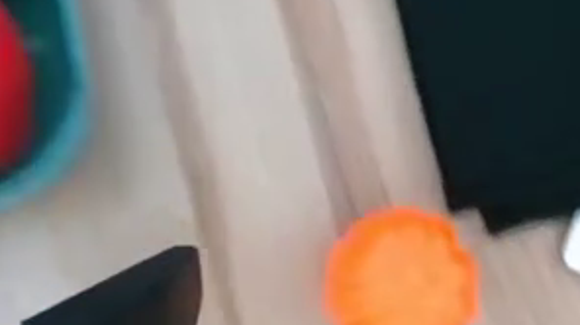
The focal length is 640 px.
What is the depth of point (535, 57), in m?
0.24
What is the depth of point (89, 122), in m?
0.21
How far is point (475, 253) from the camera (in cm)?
24.1
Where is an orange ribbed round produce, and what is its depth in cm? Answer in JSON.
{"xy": [400, 273], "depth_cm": 20.1}
